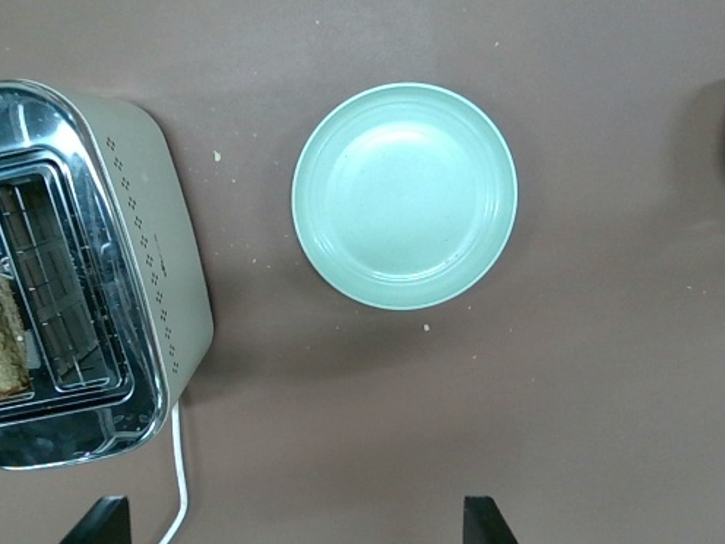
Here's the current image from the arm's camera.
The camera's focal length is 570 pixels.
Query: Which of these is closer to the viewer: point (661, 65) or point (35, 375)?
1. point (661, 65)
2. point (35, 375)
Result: 2.
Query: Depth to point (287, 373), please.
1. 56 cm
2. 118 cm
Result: 1.
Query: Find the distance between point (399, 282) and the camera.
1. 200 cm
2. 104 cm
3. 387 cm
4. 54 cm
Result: 4.
